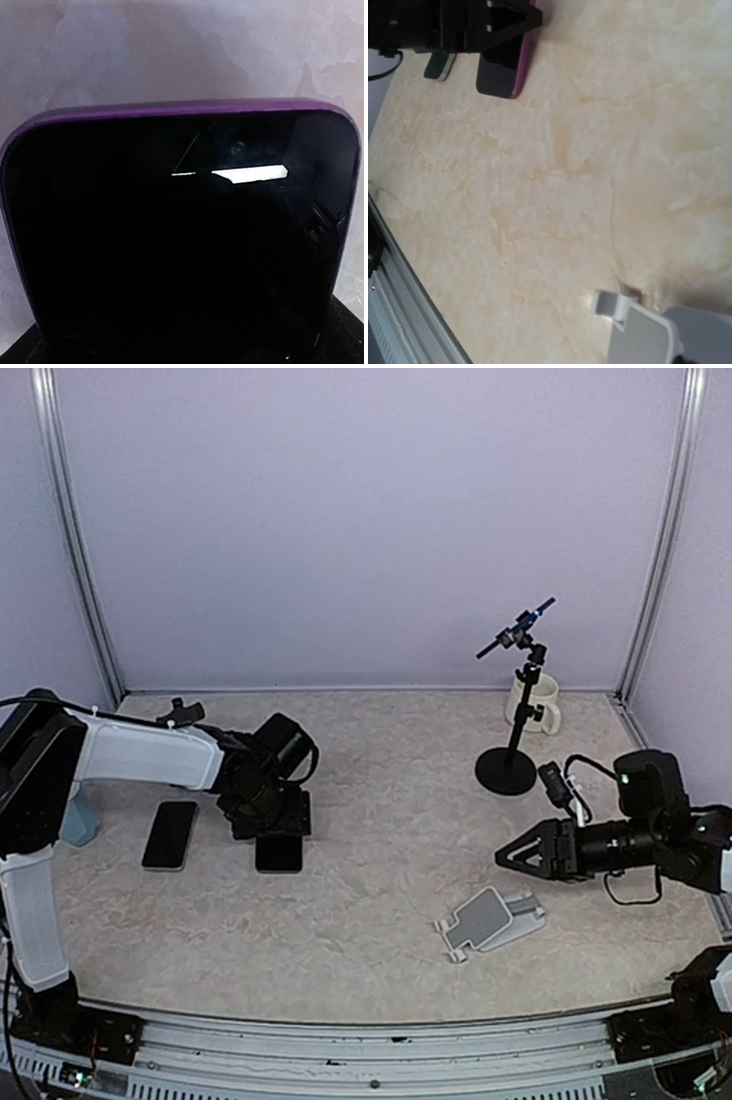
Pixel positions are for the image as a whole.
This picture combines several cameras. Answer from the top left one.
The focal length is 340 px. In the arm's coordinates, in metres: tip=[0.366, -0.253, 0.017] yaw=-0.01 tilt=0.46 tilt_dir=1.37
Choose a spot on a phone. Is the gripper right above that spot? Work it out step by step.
Phone: pixel (178, 233)
Where the gripper would land: (192, 315)
Offset right in the picture ≈ -0.004 m
Offset up in the picture ≈ 0.033 m
Picture right, in the arm's axes = (cos(yaw), sin(yaw)) = (cos(-0.01), sin(-0.01)) = (1.000, -0.010)
Picture up, in the arm's axes = (-sin(yaw), cos(yaw)) = (0.010, 1.000)
Move = offset right * picture right + offset up * picture up = -0.004 * (1.000, -0.010) + 0.033 * (0.010, 1.000) = (-0.004, 0.033) m
Target = tip + move = (0.366, -0.253) + (-0.004, 0.033) = (0.362, -0.220) m
Distance to move = sqrt((-0.004)^2 + 0.033^2) = 0.033 m
Lined up (within 0.02 m)? 0.033 >= 0.02, so no
